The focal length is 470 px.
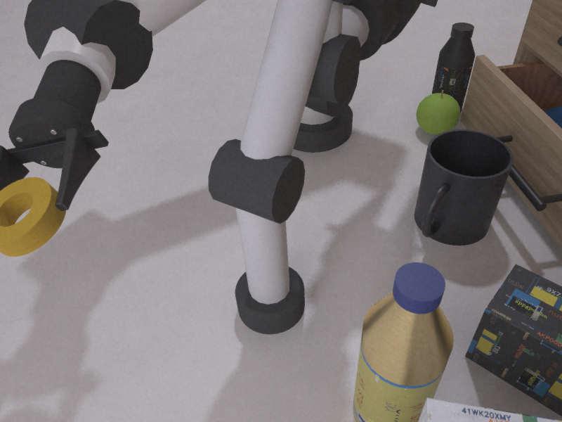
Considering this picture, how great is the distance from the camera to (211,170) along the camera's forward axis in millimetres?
367

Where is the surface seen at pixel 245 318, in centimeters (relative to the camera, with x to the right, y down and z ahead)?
(-3.6, 10.8, 47.2)

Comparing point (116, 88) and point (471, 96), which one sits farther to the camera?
point (471, 96)

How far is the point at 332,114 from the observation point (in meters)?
0.654

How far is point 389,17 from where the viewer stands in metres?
0.425

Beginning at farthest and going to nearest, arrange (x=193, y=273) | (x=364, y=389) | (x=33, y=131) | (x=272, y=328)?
(x=193, y=273), (x=272, y=328), (x=33, y=131), (x=364, y=389)

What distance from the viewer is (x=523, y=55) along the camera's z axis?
0.658 metres

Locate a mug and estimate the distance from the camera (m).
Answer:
(460, 192), 0.496 m

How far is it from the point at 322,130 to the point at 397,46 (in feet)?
1.234

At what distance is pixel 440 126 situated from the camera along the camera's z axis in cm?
67.8

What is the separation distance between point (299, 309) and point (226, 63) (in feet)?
1.970

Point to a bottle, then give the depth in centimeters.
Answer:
(455, 63), 68.5 centimeters

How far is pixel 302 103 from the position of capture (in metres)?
0.360

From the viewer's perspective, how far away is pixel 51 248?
58.0 centimetres

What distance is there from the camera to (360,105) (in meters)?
0.781

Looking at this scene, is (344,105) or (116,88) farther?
(344,105)

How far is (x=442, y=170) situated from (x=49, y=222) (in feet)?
1.233

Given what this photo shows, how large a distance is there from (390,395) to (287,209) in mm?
157

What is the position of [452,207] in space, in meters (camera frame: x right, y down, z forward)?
(0.187, -0.004, 0.514)
